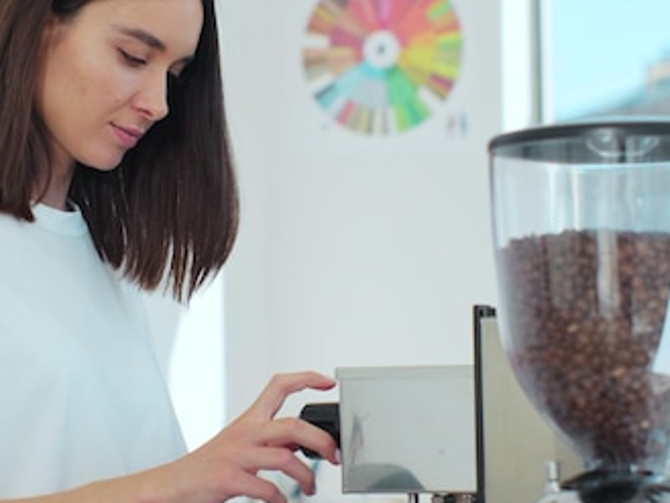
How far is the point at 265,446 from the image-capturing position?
1.25 meters

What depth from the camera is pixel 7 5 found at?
57.0 inches

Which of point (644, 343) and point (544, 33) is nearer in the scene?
point (644, 343)

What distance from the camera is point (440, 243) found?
406 centimetres

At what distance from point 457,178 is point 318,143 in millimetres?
389

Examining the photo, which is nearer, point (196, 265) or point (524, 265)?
point (524, 265)

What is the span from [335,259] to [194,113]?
96.3 inches

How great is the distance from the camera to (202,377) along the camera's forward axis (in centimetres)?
354

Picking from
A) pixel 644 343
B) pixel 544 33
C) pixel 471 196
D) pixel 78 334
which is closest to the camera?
pixel 644 343

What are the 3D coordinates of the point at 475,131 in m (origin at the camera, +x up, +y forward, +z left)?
(0.32, 4.05, -0.37)

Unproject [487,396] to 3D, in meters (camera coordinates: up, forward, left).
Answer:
(-0.12, 1.22, -0.12)

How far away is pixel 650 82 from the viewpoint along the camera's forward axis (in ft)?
15.8

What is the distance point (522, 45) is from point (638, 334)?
3.62m

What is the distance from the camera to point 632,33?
15.7 ft

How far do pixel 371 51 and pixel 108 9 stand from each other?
2712 mm

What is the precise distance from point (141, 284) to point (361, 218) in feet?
8.11

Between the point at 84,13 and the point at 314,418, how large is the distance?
46 cm

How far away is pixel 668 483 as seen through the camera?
3.11 ft

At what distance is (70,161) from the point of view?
158cm

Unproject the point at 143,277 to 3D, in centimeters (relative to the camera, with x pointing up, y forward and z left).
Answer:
(-3, 166, 21)

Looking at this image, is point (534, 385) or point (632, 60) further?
point (632, 60)

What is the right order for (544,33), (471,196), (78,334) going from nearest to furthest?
(78,334) < (471,196) < (544,33)

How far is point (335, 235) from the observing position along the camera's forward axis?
4.12 m
